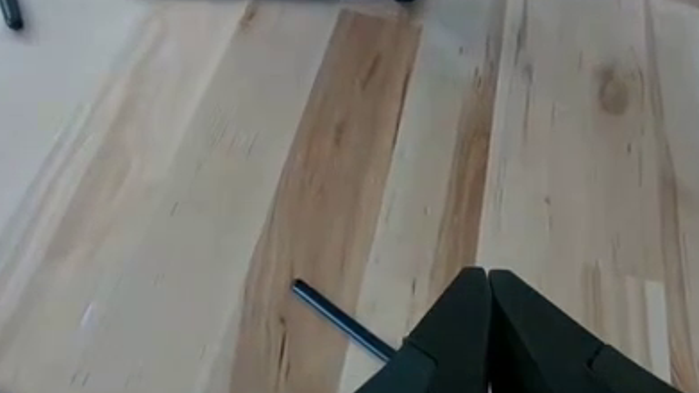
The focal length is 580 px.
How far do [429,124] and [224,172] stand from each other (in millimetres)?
95

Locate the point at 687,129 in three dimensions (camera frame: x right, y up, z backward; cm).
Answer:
(18.3, 3.7, -29.0)

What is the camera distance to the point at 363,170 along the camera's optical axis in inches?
10.13

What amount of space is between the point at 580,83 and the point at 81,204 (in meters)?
0.242

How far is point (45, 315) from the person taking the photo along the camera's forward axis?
0.706ft

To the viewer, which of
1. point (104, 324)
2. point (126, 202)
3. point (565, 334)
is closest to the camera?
point (565, 334)

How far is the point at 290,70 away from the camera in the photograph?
0.926ft

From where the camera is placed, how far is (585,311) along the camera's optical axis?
9.08 inches

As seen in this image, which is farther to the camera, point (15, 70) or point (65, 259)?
point (15, 70)

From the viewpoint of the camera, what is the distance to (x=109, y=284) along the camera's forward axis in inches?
8.76

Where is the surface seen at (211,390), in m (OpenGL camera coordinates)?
(-0.046, -0.066, -0.206)

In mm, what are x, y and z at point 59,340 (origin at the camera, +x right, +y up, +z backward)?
(-96, -49, -211)

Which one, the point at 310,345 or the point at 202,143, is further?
the point at 202,143

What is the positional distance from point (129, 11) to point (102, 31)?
17mm

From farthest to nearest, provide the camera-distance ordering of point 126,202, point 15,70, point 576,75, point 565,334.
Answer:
point 576,75 > point 15,70 > point 126,202 > point 565,334

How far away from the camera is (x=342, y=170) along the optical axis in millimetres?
256

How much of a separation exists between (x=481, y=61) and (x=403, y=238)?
116mm

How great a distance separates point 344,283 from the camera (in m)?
0.229

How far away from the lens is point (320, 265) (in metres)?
0.232

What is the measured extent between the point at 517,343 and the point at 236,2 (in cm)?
26.5

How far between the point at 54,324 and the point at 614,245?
22.2cm

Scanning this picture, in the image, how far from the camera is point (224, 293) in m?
0.224

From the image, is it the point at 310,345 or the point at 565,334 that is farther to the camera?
the point at 310,345
